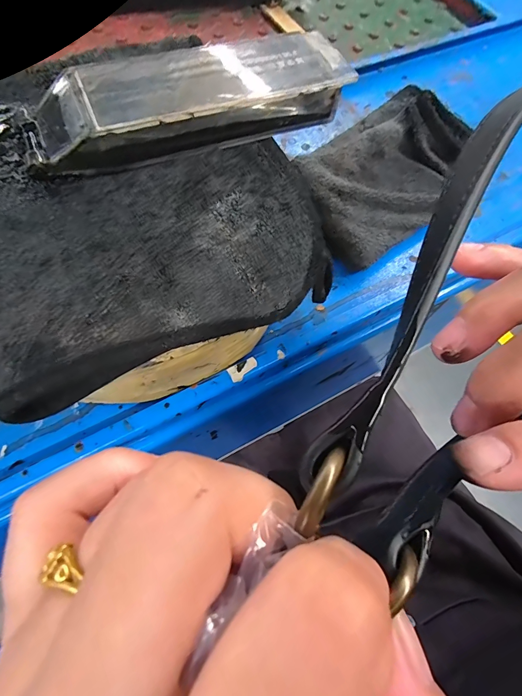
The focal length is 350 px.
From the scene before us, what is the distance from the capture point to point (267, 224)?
148 millimetres

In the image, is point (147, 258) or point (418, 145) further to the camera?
point (418, 145)

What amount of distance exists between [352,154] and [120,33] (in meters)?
0.293

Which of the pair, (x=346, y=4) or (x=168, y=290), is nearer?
(x=168, y=290)

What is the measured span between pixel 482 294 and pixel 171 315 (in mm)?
102

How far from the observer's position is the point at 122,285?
0.411ft

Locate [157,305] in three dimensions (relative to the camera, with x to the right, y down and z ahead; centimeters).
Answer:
(-3.7, -1.6, 12.8)

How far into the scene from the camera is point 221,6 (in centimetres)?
37.1

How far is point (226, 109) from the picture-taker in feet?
0.498

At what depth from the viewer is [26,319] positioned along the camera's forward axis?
120mm

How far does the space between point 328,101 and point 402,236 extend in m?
0.088

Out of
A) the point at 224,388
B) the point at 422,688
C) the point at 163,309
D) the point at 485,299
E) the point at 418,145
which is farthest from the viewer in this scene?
the point at 418,145

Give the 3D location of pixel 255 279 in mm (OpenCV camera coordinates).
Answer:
(-2, -27, 140)

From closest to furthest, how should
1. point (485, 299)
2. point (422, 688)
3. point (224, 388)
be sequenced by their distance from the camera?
1. point (422, 688)
2. point (485, 299)
3. point (224, 388)

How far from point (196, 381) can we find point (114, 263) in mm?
70

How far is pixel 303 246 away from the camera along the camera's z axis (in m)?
0.149

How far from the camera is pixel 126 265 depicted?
0.418 feet

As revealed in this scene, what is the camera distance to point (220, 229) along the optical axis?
142 millimetres

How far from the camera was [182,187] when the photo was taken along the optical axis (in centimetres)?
14.9

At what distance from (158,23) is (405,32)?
255 millimetres

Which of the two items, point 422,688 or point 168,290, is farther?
point 168,290

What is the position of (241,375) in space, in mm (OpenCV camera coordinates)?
(-10, 14, 176)
